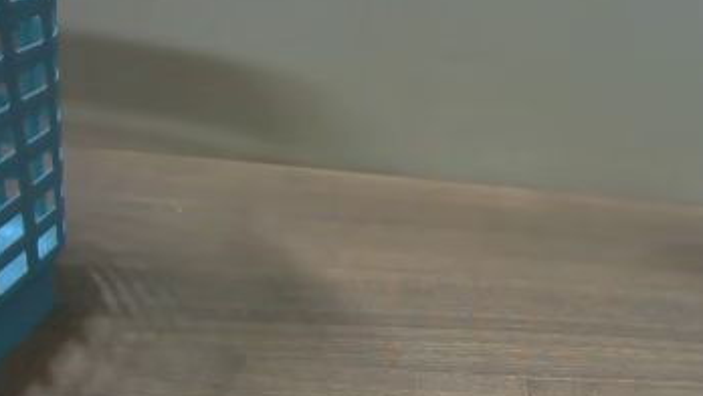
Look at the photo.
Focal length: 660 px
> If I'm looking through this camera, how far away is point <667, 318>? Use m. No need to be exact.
0.43
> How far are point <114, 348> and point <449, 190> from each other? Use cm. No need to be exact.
32
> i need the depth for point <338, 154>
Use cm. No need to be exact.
63
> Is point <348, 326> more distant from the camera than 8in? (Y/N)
Y
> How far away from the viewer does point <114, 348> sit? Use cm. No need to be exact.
39
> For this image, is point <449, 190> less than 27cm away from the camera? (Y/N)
N
